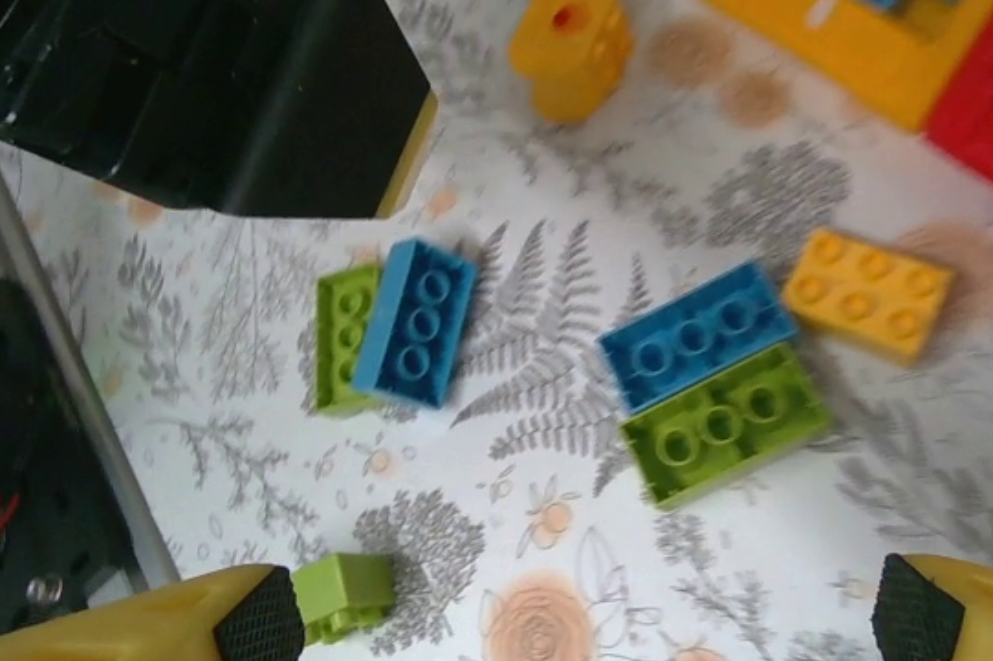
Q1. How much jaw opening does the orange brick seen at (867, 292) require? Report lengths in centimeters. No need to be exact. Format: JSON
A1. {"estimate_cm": 3}

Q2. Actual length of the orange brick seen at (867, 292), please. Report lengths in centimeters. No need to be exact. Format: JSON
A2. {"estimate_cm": 5}

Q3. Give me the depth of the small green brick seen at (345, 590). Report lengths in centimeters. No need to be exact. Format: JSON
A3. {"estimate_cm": 25}

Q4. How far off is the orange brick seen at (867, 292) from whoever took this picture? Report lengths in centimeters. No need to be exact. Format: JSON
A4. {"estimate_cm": 24}

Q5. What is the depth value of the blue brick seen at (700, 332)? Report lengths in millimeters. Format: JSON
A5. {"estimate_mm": 258}

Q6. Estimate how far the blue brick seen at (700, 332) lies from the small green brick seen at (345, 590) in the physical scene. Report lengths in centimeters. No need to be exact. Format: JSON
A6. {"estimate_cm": 16}

